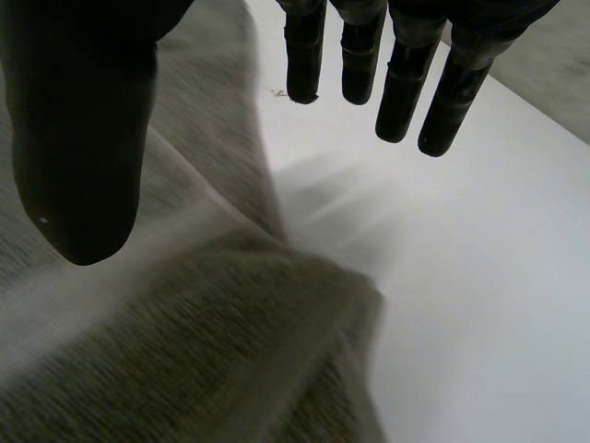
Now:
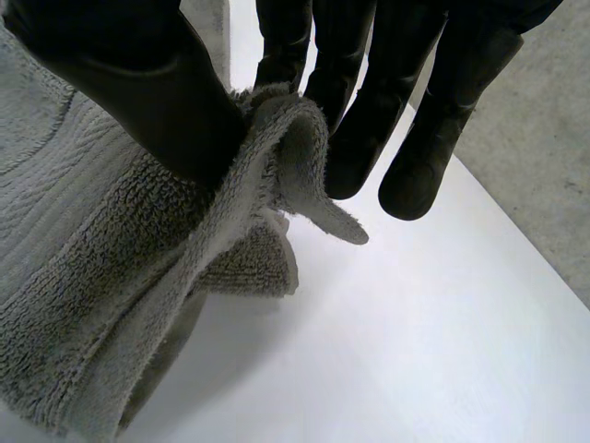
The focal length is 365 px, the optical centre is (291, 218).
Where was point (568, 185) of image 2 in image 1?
out of view
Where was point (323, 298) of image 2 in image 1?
[453, 406]
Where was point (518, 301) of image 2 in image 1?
out of view
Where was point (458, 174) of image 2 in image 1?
[575, 152]
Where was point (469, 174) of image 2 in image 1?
[588, 148]
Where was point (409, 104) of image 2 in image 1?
[488, 76]
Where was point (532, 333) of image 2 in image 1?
out of view
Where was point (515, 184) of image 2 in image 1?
out of view
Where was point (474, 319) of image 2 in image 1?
out of view
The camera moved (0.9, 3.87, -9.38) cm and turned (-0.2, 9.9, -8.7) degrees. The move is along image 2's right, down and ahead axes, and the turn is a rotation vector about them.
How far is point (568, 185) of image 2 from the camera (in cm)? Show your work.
Match in image 1: out of view, so can't triangulate
Depth by eye: about 60.2 cm
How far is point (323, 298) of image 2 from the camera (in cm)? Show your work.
Match in image 1: (453, 406)
Lens distortion: small
With the camera's turn undone = (453, 406) rotated by (0.2, -9.9, 8.7) degrees = (354, 411)
Shift in y = 411 - 298 = 113 px
Pixels from centre = 411 - 218 = 193 px
Depth = (focal length * move down - pixels from centre * move ahead) / shift = (365 * 3.87 - 193 * (-9.38)) / 113 = (1412.55 - (-1810.34)) / 113 = 3222.89 / 113 = 28.5 cm
